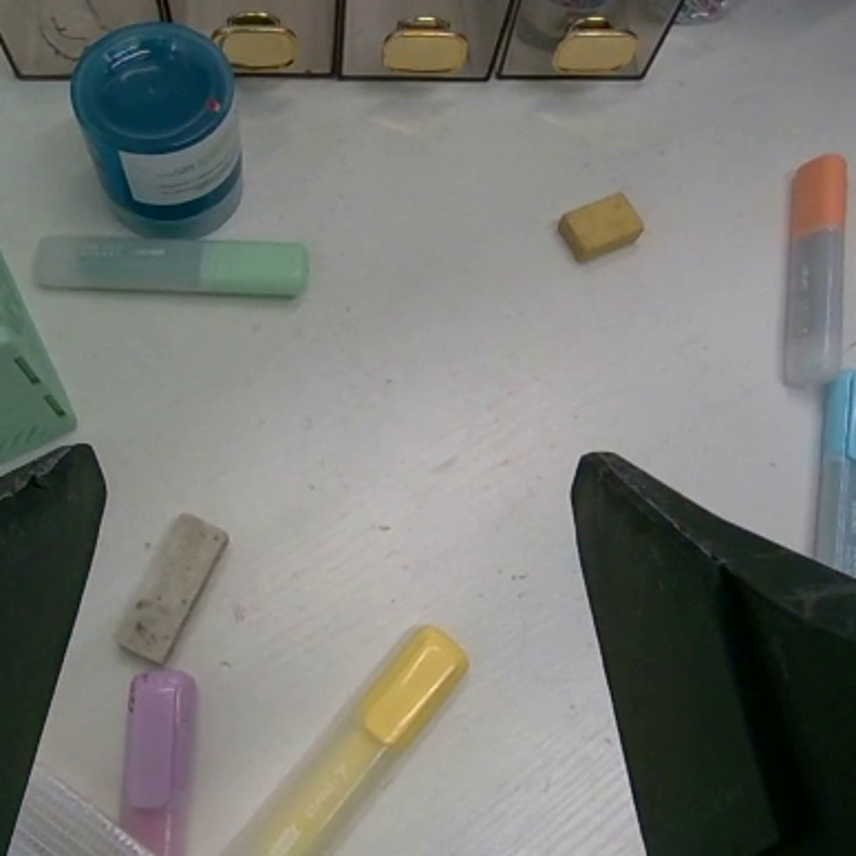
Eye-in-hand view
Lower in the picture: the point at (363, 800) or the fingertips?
the point at (363, 800)
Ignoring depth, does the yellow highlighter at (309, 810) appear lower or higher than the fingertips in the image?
lower
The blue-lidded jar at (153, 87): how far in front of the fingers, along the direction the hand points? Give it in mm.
217mm
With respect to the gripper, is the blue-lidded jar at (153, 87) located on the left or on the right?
left
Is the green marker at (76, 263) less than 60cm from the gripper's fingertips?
yep
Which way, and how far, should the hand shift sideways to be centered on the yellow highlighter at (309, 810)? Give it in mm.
left 14mm
